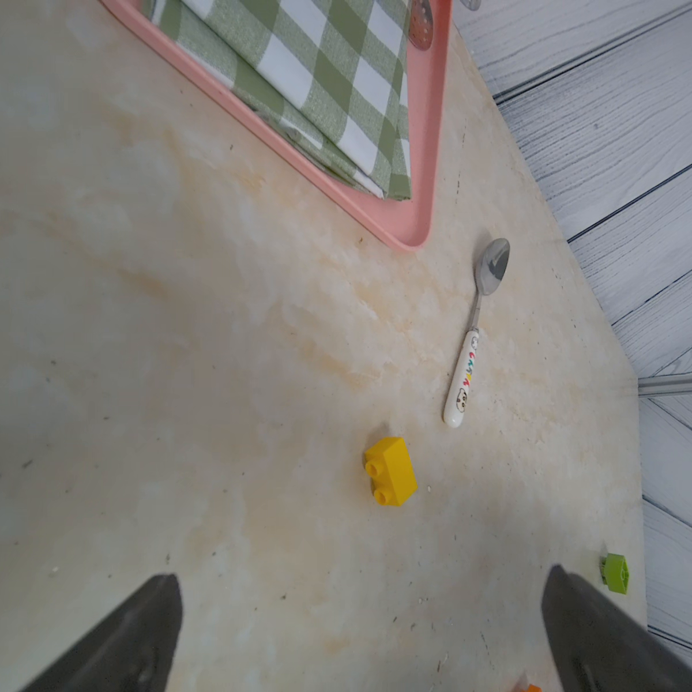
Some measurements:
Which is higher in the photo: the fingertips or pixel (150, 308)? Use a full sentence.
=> Pixel (150, 308) is higher in the photo.
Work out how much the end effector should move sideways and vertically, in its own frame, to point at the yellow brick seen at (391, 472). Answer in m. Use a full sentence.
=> To center the yellow brick seen at (391, 472) on the tool axis, the gripper moves 0.021 m right and 0.059 m down.
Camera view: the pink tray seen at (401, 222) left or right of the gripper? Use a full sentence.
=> With the gripper as reference, the pink tray seen at (401, 222) sits to the right.
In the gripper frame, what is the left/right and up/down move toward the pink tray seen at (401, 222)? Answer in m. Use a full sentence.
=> In the end effector's frame, pointing the fingers straight at the pink tray seen at (401, 222) calls for a shift of 0.034 m right and 0.050 m up.
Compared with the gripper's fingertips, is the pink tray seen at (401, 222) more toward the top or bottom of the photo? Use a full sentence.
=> The pink tray seen at (401, 222) is closer to the top edge than the gripper's fingertips.
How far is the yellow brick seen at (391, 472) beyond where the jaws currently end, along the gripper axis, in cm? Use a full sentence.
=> The along-axis distance from the fingertips to the yellow brick seen at (391, 472) works out to 10.6 cm.
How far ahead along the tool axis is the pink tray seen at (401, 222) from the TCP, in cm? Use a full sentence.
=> Measured along the approach axis, the fingertips are short of the pink tray seen at (401, 222) by 22.3 cm.
